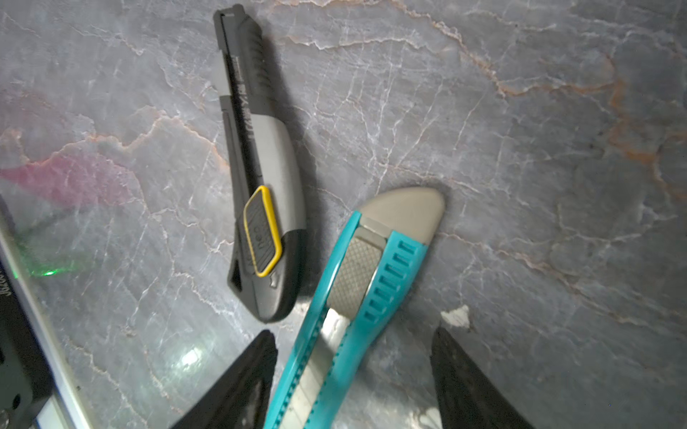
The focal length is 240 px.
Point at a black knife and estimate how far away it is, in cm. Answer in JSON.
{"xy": [266, 174], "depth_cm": 10.6}
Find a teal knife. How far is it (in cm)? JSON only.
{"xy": [358, 290], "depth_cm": 9.6}
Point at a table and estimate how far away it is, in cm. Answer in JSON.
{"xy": [521, 148], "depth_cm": 9.6}
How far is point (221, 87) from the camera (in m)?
0.124
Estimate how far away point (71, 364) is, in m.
0.164
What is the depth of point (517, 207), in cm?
9.5
